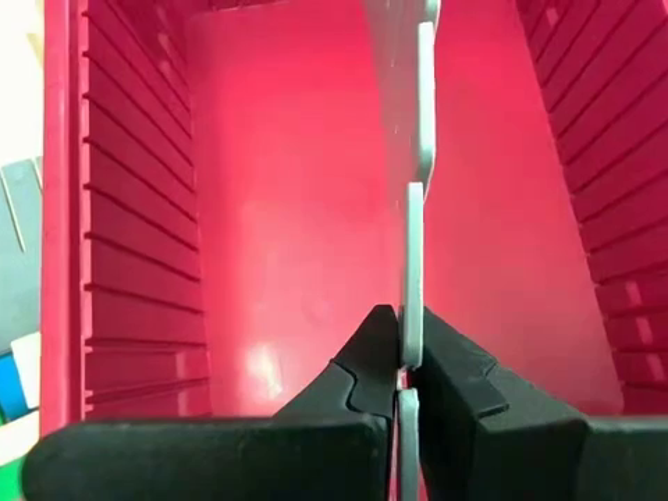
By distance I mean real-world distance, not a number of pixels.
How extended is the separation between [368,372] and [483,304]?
36.5 cm

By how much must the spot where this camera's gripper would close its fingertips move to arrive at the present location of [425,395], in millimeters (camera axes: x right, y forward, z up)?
(-1, -29, -7)

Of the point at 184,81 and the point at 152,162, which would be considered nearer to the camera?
the point at 152,162

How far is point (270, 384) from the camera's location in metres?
0.39

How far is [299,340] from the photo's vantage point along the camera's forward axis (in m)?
0.40

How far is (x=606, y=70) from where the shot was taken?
361 mm

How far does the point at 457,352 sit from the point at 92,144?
268 mm

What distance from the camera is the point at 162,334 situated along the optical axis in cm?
32.1

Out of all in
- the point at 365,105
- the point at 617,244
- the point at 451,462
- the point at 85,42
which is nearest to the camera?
the point at 451,462

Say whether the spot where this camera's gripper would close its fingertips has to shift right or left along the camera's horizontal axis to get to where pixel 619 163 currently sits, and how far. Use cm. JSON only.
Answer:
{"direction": "right", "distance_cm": 22.0}

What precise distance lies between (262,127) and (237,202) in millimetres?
84

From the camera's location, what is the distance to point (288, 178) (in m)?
0.45

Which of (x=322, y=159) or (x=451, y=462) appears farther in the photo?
(x=322, y=159)

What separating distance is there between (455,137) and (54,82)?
1.129 feet

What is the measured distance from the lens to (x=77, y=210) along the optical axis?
0.25 m

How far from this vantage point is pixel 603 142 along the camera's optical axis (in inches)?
14.88

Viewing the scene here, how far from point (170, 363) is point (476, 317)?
257 millimetres

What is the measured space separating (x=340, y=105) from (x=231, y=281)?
0.21 metres

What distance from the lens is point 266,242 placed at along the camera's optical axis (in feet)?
1.43

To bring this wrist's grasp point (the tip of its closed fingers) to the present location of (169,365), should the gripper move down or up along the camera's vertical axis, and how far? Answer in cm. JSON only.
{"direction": "down", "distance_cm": 6.2}

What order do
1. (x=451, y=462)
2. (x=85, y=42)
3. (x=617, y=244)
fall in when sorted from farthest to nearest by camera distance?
(x=617, y=244) > (x=85, y=42) > (x=451, y=462)

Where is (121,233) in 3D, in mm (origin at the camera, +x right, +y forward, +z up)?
(-131, 289, 11)

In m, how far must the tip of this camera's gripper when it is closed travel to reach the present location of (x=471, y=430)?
0.05

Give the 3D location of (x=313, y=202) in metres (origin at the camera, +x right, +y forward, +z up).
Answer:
(-0.019, 0.446, 0.047)

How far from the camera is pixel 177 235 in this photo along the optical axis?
37.8 centimetres

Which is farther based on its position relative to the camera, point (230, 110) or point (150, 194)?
point (230, 110)

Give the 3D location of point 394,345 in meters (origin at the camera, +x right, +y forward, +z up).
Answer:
(0.011, 0.082, -0.017)
